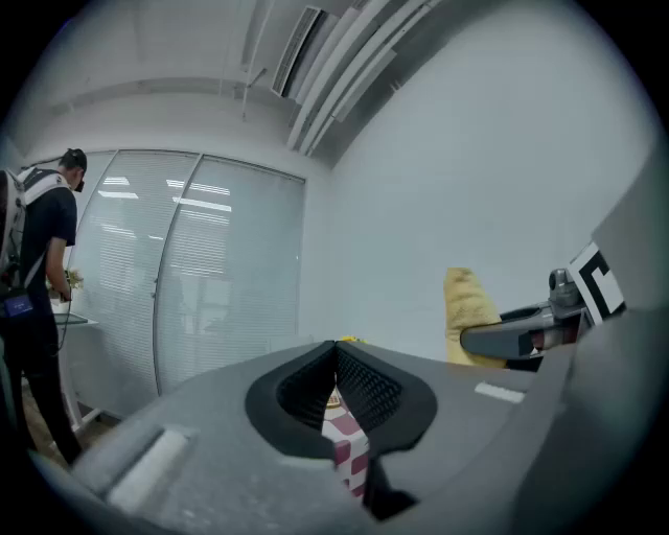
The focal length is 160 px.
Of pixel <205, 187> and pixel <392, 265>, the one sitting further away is pixel <205, 187>.
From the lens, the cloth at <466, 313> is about 0.132 meters away.
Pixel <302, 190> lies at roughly 1.489 meters from the camera.
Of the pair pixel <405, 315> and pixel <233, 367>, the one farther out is pixel <405, 315>.
